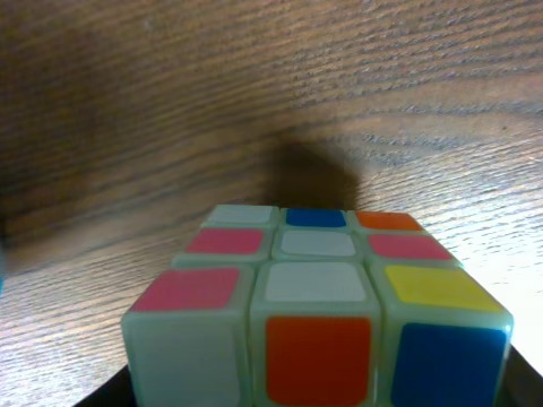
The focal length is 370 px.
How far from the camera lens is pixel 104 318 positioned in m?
0.138

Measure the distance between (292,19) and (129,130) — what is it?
62 millimetres

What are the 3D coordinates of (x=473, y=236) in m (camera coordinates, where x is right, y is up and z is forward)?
(0.069, -0.011, 0.123)

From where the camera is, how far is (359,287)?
0.212 ft

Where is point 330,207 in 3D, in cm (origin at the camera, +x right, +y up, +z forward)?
(2.0, -0.1, 12.3)

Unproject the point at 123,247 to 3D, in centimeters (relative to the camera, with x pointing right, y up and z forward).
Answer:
(-5.1, -1.5, 13.0)

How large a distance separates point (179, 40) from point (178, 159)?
37 mm

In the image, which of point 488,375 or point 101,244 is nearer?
point 488,375

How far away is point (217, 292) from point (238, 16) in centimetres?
8.4

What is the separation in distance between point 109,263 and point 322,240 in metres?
0.084

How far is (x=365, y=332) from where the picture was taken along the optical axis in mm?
59

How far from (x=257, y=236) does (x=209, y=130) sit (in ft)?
0.152

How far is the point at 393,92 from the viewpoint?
0.368ft

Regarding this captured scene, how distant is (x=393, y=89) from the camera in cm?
11.2

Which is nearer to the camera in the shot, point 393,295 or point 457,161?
point 393,295

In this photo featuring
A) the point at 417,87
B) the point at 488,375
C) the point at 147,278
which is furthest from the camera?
the point at 147,278

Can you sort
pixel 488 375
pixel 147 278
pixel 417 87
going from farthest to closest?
pixel 147 278 → pixel 417 87 → pixel 488 375

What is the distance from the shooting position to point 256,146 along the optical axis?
0.119m

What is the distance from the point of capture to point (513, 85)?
110 mm

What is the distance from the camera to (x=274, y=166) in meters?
0.120

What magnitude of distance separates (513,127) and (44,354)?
18.5cm

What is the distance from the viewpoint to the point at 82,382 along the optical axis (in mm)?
145

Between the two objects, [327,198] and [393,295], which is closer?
[393,295]
